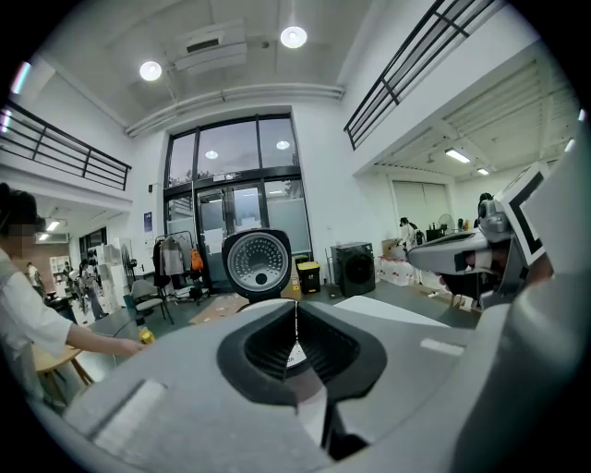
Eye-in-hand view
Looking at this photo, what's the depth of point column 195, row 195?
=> About 2.751 meters
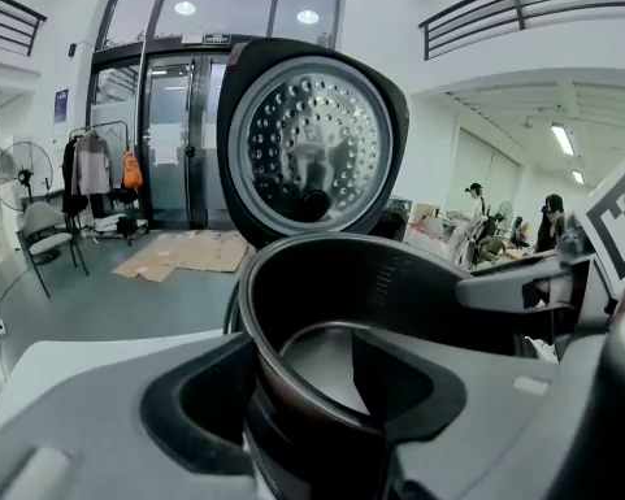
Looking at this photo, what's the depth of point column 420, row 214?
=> About 3.088 meters
